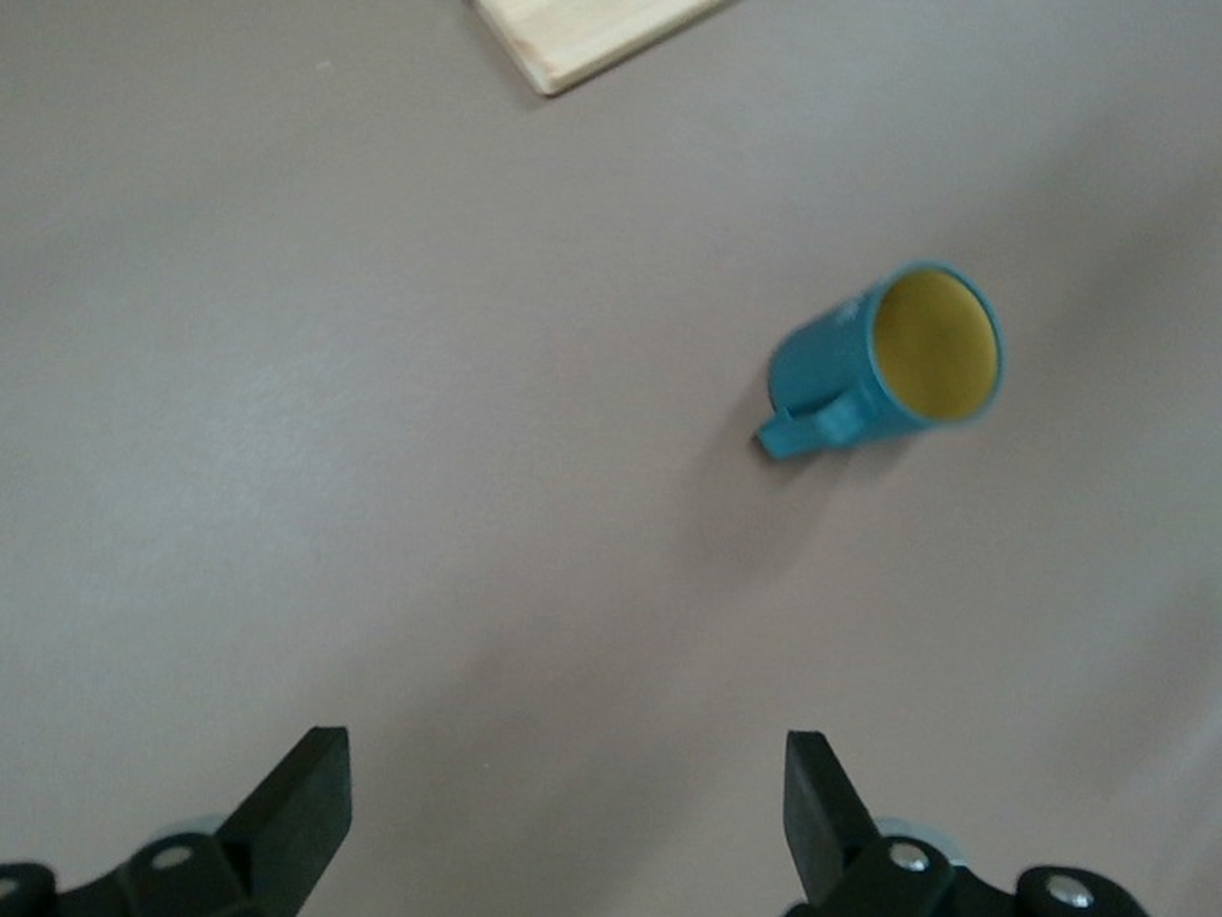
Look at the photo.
What's the camera's distance to the handle seen at <791, 434>? Report lengths in meters. Answer in JSON. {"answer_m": 0.374}
Determine the physical width of the cup seen at <905, 358>. Report lengths in meters. Answer in JSON. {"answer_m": 0.070}
What's the depth of the cup seen at <905, 358> in this frame? Report lengths in meters. Answer in JSON. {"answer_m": 0.394}
